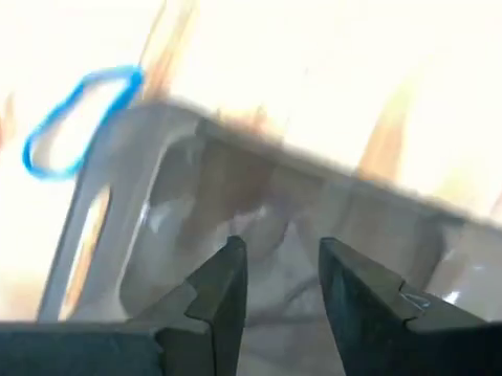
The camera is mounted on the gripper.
Operator: Lateral offset direction of the grey container at 231,189 relative to the TCP: left or right?
Robot: left
Operator: How far forward of the tool tip is the grey container at 231,189, along the tool axis?
Robot: 8.4 centimetres
